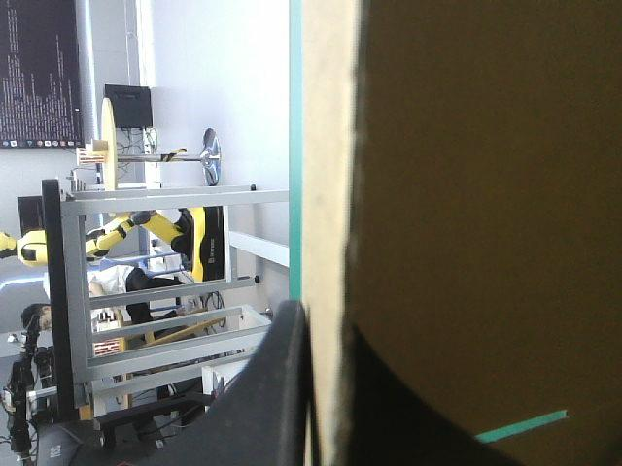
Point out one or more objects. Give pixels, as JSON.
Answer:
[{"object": "box", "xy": [466, 194]}]

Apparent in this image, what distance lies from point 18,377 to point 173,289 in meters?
0.949

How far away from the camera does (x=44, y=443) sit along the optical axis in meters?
1.277

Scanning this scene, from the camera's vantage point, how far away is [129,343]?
2626 mm

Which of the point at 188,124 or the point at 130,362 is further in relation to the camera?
the point at 188,124

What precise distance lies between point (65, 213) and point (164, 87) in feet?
10.056

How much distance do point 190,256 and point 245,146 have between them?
3.229 feet

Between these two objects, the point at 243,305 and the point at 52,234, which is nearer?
the point at 52,234

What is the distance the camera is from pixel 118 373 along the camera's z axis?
1.564m

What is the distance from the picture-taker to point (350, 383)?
7.9 centimetres

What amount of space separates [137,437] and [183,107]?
2.895 metres

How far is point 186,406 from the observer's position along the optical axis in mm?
1474

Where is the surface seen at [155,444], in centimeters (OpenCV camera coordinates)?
(-41.4, 64.2, 132.2)

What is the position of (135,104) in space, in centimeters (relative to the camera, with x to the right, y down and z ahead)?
(-164.3, -100.7, 463.0)

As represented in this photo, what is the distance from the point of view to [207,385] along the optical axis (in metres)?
1.639

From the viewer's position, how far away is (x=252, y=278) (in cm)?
285.5

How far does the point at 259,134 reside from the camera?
2.572 metres

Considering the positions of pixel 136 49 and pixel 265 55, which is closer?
pixel 265 55
